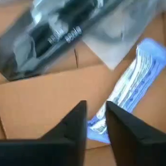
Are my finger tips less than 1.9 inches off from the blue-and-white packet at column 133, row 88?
No
